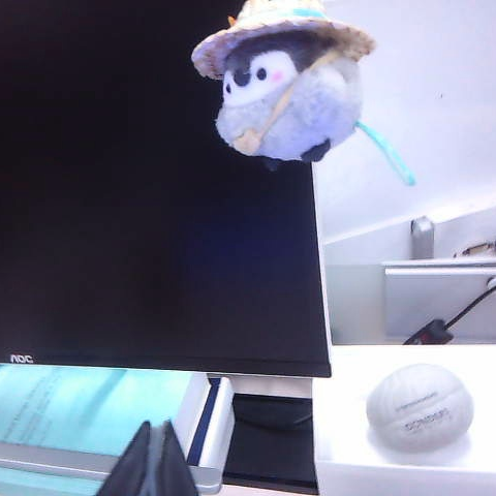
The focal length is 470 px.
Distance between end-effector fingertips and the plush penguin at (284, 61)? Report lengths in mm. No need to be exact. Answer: 140
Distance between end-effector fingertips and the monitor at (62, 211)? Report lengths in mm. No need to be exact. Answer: 242
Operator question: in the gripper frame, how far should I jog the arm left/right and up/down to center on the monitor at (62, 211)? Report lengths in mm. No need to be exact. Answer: left: 88; down: 63
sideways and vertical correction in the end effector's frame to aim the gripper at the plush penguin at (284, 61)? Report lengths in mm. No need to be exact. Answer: right: 38; up: 48
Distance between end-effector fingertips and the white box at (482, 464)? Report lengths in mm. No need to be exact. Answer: 326
